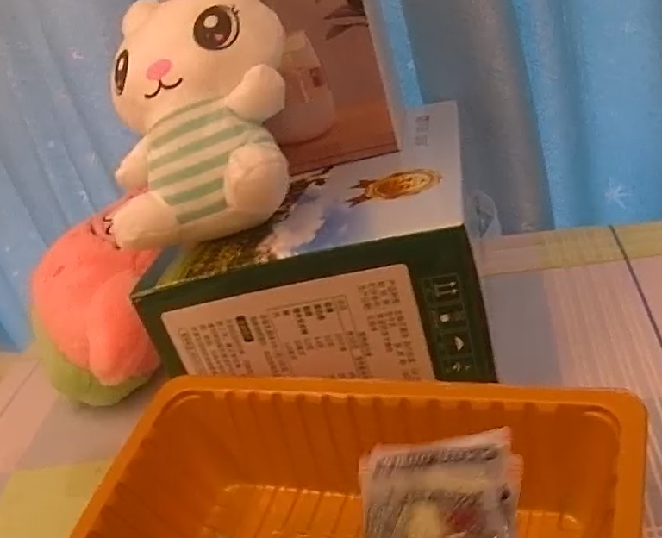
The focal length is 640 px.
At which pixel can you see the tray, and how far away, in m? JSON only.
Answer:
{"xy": [386, 396], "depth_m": 0.310}

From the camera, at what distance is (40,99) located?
0.88 metres

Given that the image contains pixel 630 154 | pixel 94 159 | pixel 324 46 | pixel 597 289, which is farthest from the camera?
pixel 94 159

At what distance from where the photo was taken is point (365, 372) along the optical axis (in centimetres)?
37.9

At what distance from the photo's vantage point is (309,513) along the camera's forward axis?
1.133 feet

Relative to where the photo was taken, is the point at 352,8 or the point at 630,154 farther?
the point at 630,154

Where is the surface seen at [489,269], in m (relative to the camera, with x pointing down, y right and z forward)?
(-0.001, 0.132, 0.532)

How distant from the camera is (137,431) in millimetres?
352

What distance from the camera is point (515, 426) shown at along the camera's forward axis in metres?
0.28

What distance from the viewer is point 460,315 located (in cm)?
35.1

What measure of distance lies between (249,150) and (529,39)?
0.33m

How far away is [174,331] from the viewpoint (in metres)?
0.39

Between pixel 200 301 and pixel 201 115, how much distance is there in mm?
108

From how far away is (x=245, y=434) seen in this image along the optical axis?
361mm

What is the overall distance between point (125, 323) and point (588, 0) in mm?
500

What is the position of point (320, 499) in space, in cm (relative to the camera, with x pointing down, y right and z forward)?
(13.0, -0.8, 35.1)

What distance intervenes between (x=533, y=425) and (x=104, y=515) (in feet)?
0.74

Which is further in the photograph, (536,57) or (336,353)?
(536,57)
